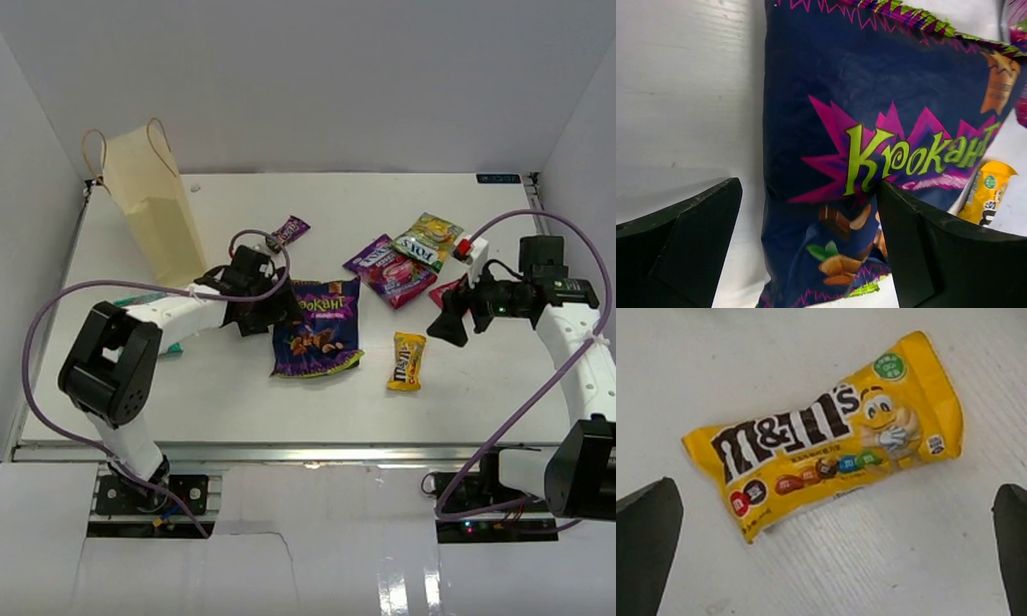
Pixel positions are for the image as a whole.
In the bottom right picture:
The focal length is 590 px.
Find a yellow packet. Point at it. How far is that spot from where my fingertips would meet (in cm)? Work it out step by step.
Where the fingertips would meet: at (836, 498), depth ~ 14.9 cm
Yellow packet: at (825, 434), depth ~ 27.6 cm
Forward = object depth - fingertip depth = 27.6 - 14.9 = 12.7 cm
Right of the fingertips ~ -1.0 cm
Down from the fingertips ~ -1.5 cm
Total distance = sqrt(forward**2 + right**2 + down**2) = sqrt(12.7**2 + (-1.0)**2 + (-1.5)**2) = 12.8 cm
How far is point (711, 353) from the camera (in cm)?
32.0
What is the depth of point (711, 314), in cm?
32.1
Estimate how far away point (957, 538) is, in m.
0.292
